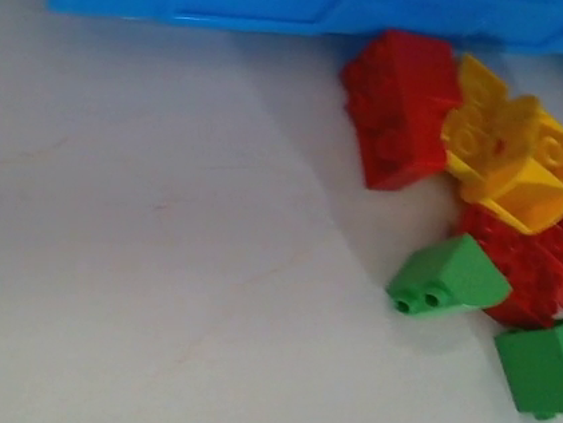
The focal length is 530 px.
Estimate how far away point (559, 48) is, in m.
0.280
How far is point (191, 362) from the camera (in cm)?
19.1
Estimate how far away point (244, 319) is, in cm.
20.3
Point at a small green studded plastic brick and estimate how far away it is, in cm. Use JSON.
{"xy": [451, 276], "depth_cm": 21.0}
